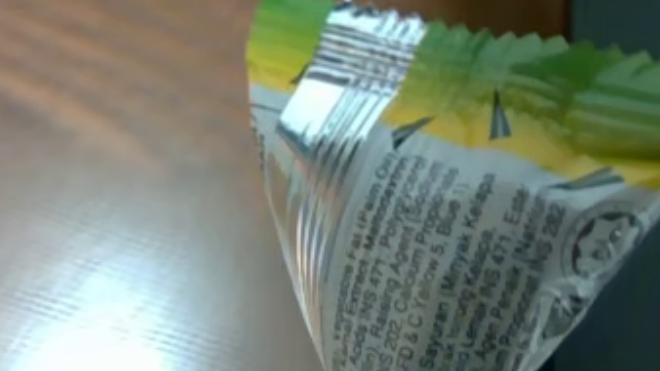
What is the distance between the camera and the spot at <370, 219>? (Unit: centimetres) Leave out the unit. 8.2
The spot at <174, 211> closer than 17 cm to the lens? no
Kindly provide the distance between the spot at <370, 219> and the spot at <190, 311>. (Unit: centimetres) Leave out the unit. 17.1
